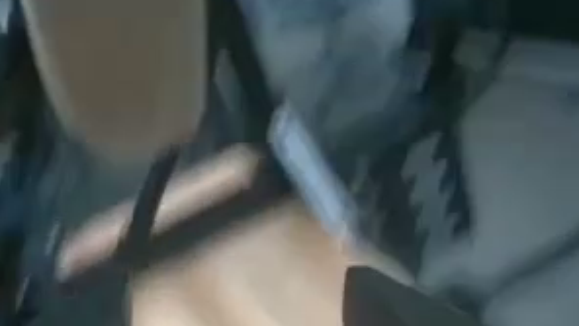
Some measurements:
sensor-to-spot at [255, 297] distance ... 64.6 cm
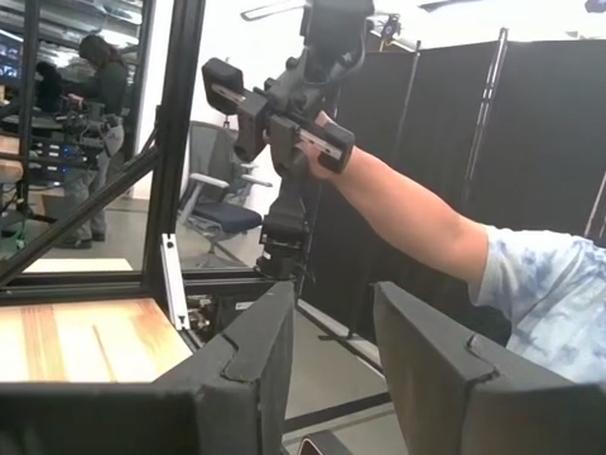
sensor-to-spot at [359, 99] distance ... 238.4 cm
